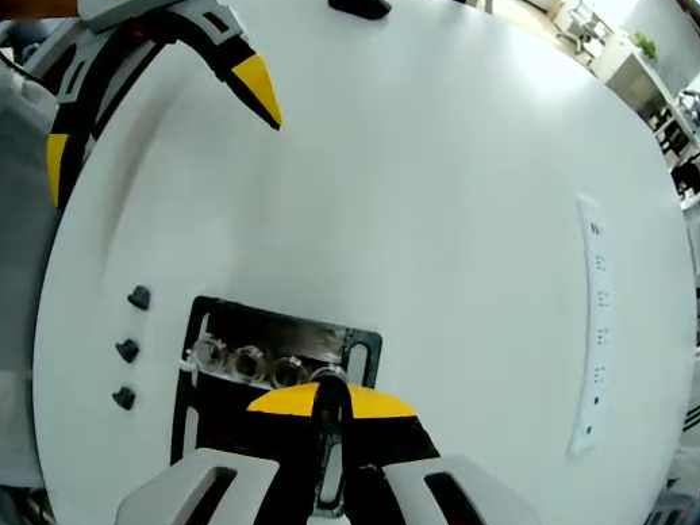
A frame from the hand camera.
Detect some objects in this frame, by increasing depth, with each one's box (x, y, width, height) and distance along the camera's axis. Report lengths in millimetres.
small black plastic cap: [112, 387, 24, 23]; 159 mm
small black plastic cap: [115, 338, 24, 25]; 171 mm
small black plastic cap: [127, 286, 23, 25]; 182 mm

